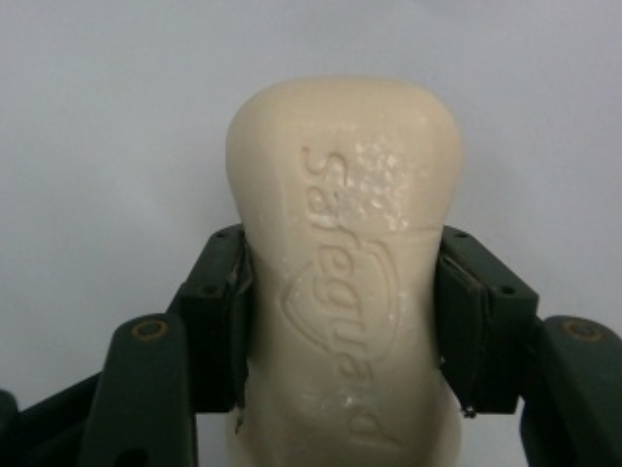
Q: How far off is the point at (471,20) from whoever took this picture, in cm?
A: 17.0 centimetres
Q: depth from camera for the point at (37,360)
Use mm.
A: 144 millimetres
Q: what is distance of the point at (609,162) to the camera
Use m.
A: 0.161 metres
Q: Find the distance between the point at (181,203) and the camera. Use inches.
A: 6.1 inches
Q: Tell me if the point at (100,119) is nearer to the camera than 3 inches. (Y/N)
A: N
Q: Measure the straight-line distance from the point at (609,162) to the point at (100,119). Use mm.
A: 194 millimetres
